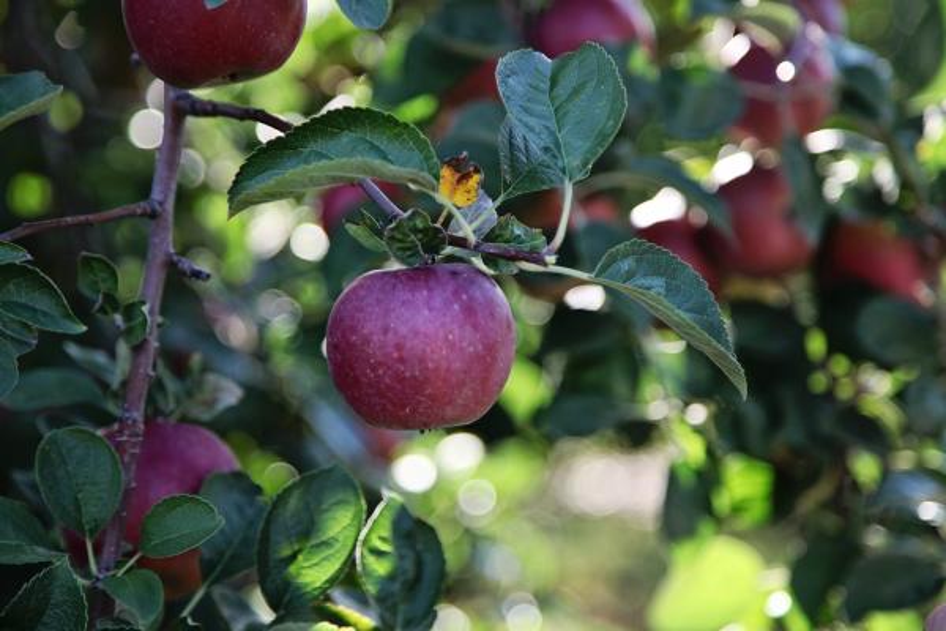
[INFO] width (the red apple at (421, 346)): 3.0 inches.
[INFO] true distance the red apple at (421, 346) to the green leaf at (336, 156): 3.3 inches.
